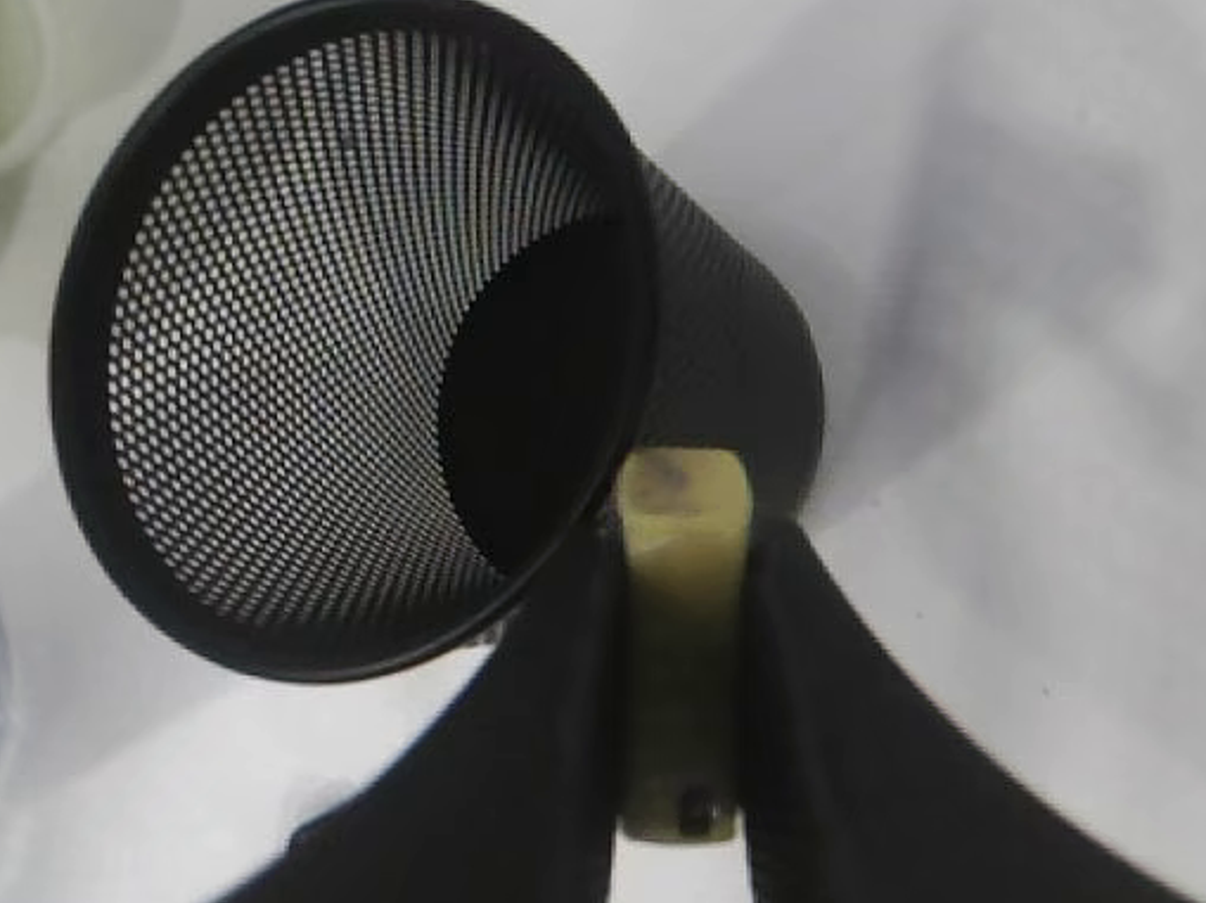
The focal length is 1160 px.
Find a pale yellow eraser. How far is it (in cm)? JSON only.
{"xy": [683, 669], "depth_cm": 10.4}
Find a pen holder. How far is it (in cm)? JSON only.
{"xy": [375, 325], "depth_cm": 20.0}
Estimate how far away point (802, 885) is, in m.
0.073
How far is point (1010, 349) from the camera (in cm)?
22.5
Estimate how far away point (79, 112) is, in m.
0.276
